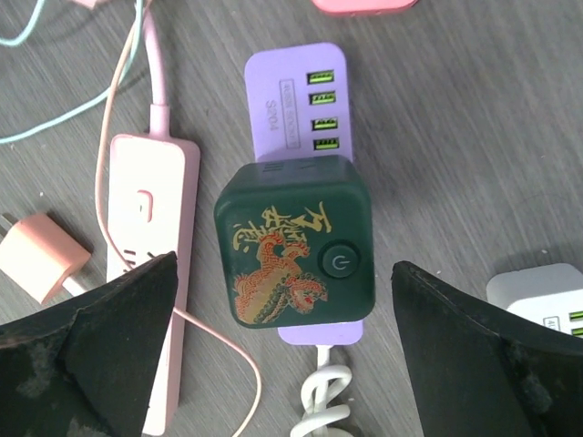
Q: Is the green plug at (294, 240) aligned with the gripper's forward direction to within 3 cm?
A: yes
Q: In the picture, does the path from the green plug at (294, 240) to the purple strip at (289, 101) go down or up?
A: up
